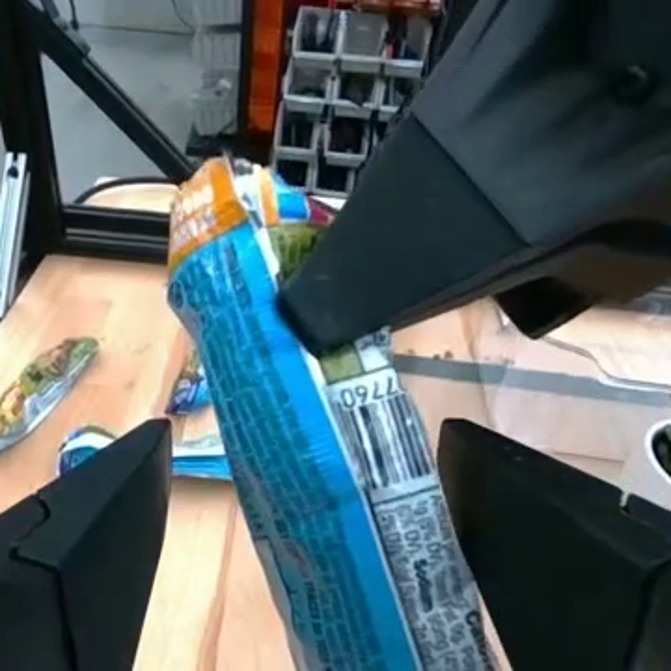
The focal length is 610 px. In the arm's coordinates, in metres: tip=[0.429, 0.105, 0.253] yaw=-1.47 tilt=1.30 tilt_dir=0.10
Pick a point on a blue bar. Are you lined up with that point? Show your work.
Blue bar: pixel (276, 401)
Spot straight below the gripper: (306, 442)
Gap right in the image ≈ -0.007 m
Gap up in the image ≈ -0.008 m, ignoring height (the point only appears above the landing spot because of the viewpoint)
Image right, in the arm's axes = (cos(yaw), sin(yaw)) = (cos(-1.47), sin(-1.47)) = (0.101, -0.995)
Image up, in the arm's axes = (-sin(yaw), cos(yaw)) = (0.995, 0.101)
Move = gap right × image right + gap up × image up = -0.007 × (0.101, -0.995) + (-0.008) × (0.995, 0.101) = (-0.009, 0.006) m
New position = tip + move = (0.429, 0.105) + (-0.009, 0.006) = (0.420, 0.111) m
Length of the move = √((-0.009)² + 0.006²) = 0.011 m
Lined up (within 0.02 m)? 0.011 < 0.02, so yes
